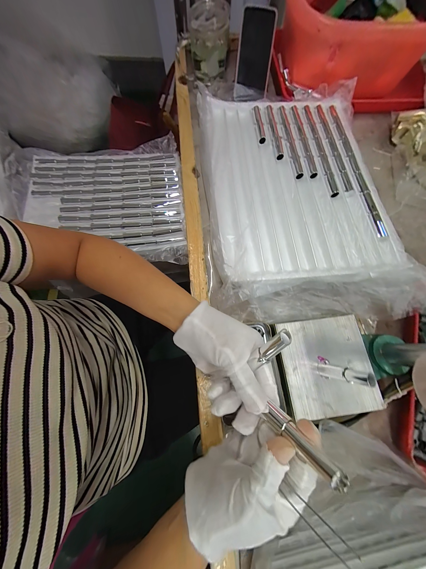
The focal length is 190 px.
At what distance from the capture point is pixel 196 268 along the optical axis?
31.8cm

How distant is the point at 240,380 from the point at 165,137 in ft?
2.31

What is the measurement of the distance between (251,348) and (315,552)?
0.816 ft

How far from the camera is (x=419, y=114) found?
1.341 feet

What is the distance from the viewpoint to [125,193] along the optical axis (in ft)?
1.77

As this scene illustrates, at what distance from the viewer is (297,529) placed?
0.23m

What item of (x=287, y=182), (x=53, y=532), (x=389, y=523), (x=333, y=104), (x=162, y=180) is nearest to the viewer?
(x=53, y=532)

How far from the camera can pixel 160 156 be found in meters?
0.59

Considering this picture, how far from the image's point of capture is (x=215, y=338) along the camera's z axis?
7.05 inches

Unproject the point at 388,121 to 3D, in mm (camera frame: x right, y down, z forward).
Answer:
(446, -414, 478)

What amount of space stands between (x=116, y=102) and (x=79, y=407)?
2.830 ft

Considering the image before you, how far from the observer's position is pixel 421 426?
0.844 ft

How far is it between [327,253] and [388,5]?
2.016ft

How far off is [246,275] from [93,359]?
0.899 ft

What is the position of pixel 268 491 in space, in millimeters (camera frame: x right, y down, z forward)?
(40, 151, 137)

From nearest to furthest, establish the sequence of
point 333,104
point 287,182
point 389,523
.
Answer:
point 389,523 → point 287,182 → point 333,104

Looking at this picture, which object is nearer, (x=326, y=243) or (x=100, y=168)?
(x=326, y=243)

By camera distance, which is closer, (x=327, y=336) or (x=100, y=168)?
(x=327, y=336)

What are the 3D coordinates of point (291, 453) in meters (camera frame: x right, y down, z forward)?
(0.060, 0.129, 0.143)

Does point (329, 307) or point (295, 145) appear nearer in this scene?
point (329, 307)

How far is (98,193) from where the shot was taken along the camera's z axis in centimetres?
53.3

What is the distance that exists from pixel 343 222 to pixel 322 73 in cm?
37.6

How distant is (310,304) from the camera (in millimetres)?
314
